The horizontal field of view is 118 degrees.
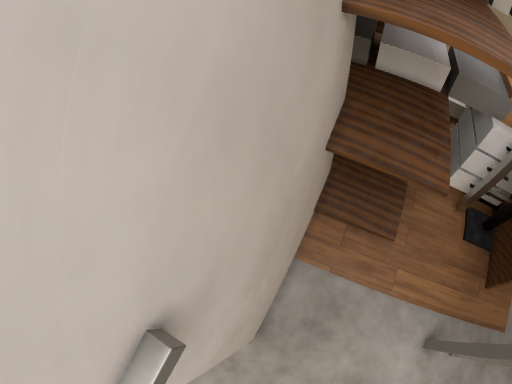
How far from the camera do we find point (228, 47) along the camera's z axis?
0.141 m

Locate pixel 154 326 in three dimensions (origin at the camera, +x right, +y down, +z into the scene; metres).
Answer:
(-0.086, 0.114, 0.178)

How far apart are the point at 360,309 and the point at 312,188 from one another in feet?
2.204

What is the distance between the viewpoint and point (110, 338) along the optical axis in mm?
127

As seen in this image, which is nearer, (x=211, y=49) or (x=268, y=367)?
(x=211, y=49)

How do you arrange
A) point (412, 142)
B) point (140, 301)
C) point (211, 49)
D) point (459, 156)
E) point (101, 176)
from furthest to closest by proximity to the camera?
point (459, 156) → point (412, 142) → point (140, 301) → point (211, 49) → point (101, 176)

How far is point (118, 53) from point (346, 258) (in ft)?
4.046

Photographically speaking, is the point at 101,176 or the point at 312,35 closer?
the point at 101,176

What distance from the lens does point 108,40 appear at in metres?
0.071

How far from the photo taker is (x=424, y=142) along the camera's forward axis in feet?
2.388

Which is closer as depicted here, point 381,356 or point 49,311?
point 49,311

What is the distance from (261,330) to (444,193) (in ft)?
3.126

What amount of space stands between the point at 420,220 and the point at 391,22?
1146 mm

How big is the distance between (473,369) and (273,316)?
119.6 centimetres

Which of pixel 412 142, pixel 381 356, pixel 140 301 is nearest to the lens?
pixel 140 301

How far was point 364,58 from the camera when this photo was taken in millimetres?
915

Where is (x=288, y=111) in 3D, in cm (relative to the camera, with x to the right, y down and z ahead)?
(4.1, -10.1, 29.9)

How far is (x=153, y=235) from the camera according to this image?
144 mm

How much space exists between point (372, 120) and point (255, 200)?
0.693 meters

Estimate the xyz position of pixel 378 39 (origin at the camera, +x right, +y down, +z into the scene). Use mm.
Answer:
(653, -813, 1046)

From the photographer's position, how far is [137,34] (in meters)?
0.081

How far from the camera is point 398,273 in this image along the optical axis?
1059mm

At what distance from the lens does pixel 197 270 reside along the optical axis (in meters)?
0.222
